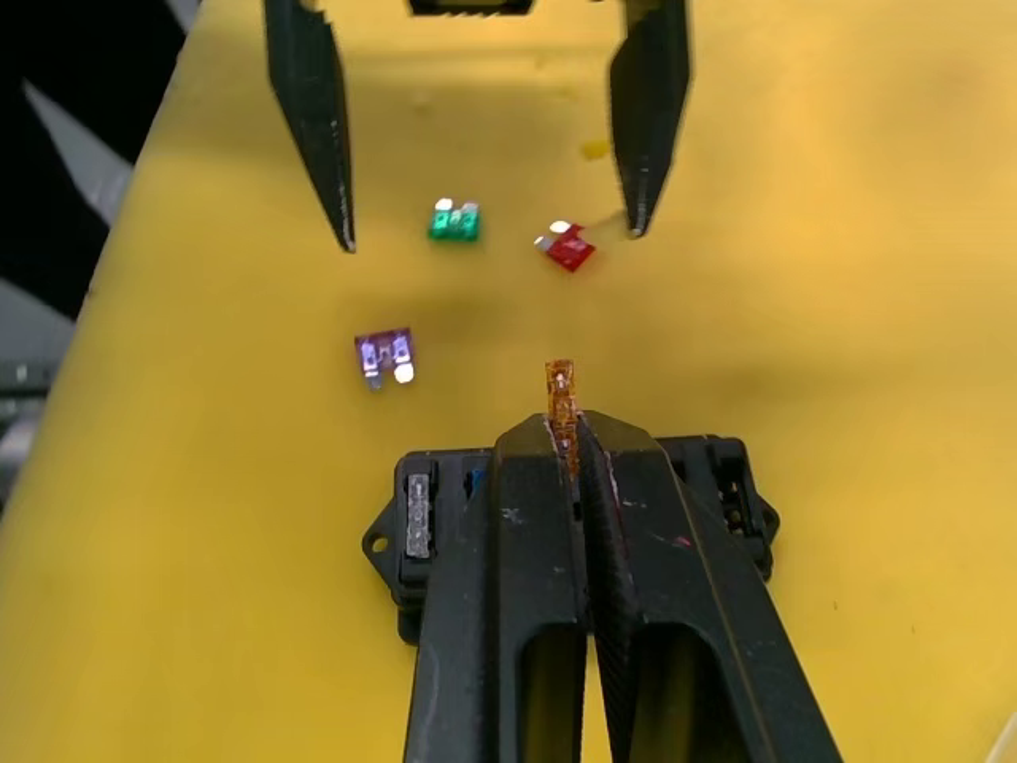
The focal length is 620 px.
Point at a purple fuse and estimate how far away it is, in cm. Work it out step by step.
Position in the image: (386, 350)
Opposite edges: (361, 363), (410, 354)
Size in pixels = sqrt((410 - 361)**2 + (363 - 354)**2) = 50 px
Actual size ~ 1.6 cm
Depth = focal length * actual size / size in pixels = 620 * 1.6 / 50 = 19.8 cm
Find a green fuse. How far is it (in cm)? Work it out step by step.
Position in the image: (453, 223)
Opposite edges: (433, 218), (479, 221)
Size in pixels = sqrt((479 - 433)**2 + (221 - 218)**2) = 46 px
Actual size ~ 1.7 cm
Depth = focal length * actual size / size in pixels = 620 * 1.7 / 46 = 22.9 cm
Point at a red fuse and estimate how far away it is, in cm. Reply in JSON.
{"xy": [566, 247], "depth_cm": 22.1}
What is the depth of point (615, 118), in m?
0.162
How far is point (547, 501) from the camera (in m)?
0.069
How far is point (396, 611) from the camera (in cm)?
16.6
